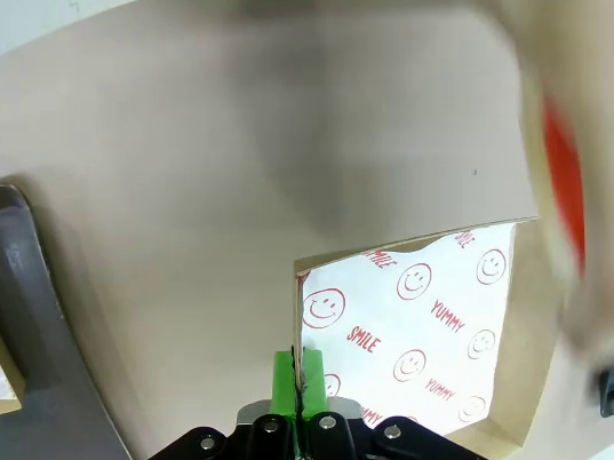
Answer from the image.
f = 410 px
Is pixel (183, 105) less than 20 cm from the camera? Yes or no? no
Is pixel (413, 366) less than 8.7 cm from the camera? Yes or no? no
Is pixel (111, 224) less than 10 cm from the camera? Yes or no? no
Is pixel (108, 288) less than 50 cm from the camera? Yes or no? yes
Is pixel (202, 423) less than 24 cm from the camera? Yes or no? no
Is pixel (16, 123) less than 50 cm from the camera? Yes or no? yes
